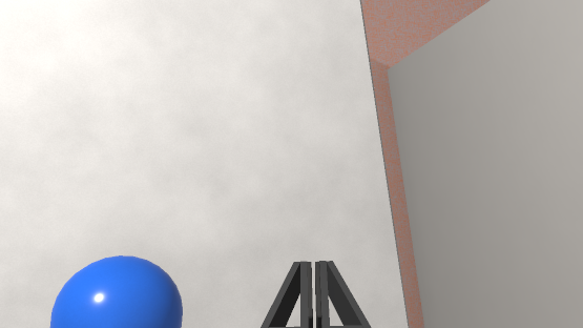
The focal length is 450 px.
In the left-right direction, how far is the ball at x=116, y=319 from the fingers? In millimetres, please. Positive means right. -93
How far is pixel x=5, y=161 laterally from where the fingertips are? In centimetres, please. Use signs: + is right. -17.6
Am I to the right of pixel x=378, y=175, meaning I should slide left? No.
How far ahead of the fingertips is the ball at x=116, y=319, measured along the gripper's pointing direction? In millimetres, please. 52
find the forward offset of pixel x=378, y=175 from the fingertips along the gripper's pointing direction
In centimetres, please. 17.6
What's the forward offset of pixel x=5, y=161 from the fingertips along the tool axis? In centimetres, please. 14.3
